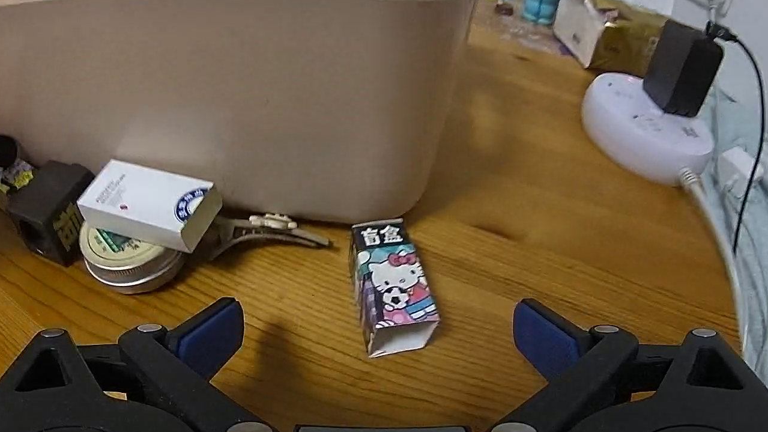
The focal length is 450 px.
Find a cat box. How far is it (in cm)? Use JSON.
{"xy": [393, 288], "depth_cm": 16.7}
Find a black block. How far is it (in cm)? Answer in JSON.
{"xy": [53, 219], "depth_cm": 16.3}
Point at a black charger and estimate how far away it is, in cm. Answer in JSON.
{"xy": [683, 69], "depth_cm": 26.8}
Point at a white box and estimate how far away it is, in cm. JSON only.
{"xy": [149, 201], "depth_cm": 16.7}
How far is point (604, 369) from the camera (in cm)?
7.5
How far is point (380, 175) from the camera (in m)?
0.18
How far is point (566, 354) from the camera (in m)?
0.10
